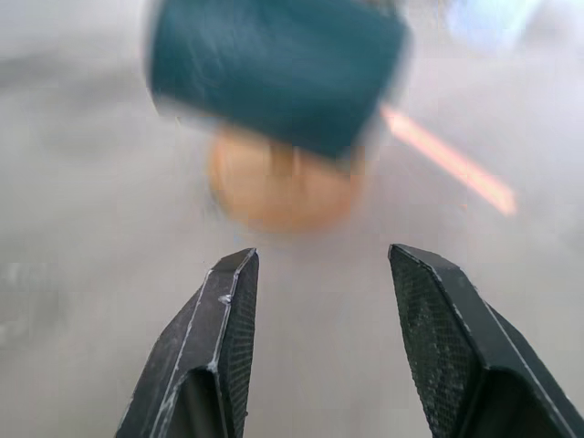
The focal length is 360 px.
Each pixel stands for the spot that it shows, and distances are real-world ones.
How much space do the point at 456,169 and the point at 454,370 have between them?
264 mm

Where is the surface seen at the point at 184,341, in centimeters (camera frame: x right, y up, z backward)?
(-1.8, -2.1, -6.2)

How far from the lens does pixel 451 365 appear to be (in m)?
0.064

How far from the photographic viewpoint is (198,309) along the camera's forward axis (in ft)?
0.222

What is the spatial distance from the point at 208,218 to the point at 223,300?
18.8cm

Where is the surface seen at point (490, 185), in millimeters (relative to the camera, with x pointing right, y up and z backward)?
(163, 27, -287)

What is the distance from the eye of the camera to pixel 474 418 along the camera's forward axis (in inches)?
2.40

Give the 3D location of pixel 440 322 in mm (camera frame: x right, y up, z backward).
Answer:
(29, -20, -68)

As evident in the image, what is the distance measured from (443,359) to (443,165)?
258 mm

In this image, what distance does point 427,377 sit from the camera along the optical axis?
2.90 inches

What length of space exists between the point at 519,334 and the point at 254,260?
0.199 feet

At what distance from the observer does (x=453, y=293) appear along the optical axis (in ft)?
0.224

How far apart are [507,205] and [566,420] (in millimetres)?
261

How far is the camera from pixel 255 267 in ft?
0.323

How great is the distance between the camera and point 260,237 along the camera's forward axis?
0.236m

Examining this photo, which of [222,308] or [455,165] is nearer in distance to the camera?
[222,308]

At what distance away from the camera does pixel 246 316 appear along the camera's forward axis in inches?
3.16

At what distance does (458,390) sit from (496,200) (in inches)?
10.20

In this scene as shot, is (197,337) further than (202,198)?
No

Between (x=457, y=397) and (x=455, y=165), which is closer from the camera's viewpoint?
(x=457, y=397)

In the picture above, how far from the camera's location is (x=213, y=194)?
0.263 meters
